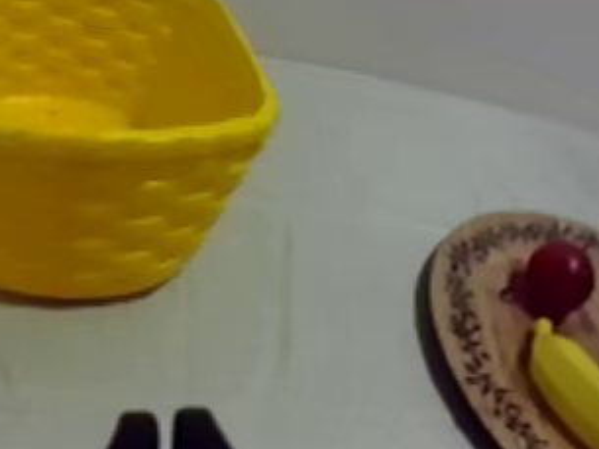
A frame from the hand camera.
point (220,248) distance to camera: 46.5 cm
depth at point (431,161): 64.7 cm
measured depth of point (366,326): 44.6 cm
